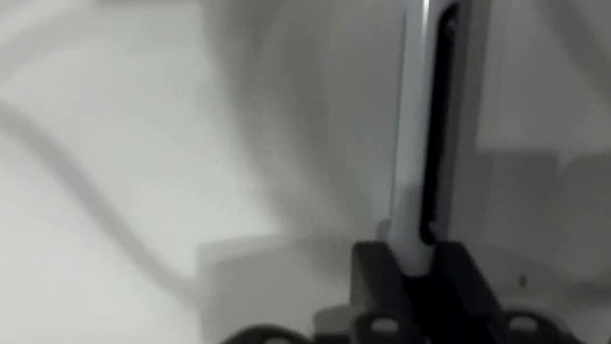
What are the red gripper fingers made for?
The fingers are black, not red; they're for gripping.
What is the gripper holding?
It is holding a long, slim, whitish object with a dark strip along it.
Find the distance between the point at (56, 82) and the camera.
16.6 centimetres
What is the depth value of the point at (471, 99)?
16.7 centimetres
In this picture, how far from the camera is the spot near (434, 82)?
15.7 centimetres
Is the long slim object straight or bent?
The long slim object is straight.
